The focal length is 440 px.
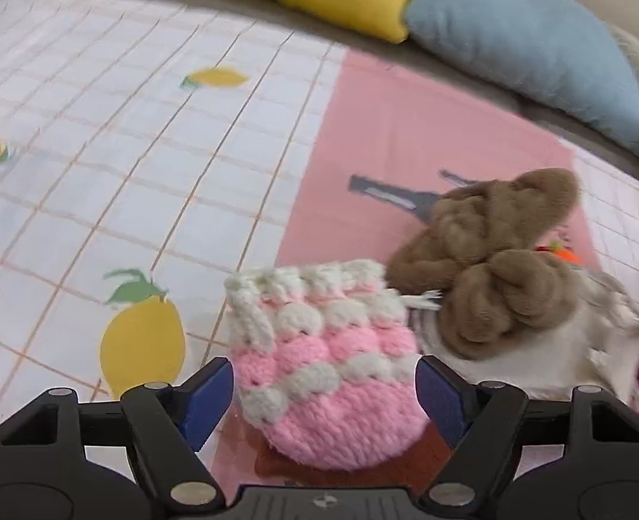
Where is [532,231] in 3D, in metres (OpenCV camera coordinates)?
(0.126, -0.017, 0.240)

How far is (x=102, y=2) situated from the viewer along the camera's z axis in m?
0.453

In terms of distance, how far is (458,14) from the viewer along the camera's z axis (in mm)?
490

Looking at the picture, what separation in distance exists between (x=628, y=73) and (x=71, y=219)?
0.789 m

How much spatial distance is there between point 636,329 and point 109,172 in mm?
370

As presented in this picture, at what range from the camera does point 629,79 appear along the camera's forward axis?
1.771ft

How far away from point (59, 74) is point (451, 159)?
394 mm

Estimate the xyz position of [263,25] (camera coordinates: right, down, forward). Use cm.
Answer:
(-6.9, -28.6, 48.2)

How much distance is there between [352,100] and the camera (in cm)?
41.9

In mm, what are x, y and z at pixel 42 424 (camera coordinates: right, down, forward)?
(-61, 36, 79)

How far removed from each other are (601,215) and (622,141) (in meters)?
0.235

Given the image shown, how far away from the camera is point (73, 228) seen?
0.847 feet

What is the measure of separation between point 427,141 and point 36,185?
0.345m

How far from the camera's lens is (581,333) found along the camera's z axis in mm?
230

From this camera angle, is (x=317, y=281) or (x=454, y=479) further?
(x=317, y=281)

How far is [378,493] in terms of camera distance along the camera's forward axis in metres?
0.060

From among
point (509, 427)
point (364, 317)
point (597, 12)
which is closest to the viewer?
point (509, 427)

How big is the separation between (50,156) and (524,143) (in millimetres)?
480

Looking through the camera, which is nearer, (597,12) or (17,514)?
(17,514)

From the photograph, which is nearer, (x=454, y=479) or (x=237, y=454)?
(x=454, y=479)

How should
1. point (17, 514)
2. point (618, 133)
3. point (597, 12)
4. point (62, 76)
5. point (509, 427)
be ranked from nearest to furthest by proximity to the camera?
point (17, 514)
point (509, 427)
point (62, 76)
point (618, 133)
point (597, 12)

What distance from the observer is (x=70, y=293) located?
23.2cm

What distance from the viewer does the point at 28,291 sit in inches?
8.82
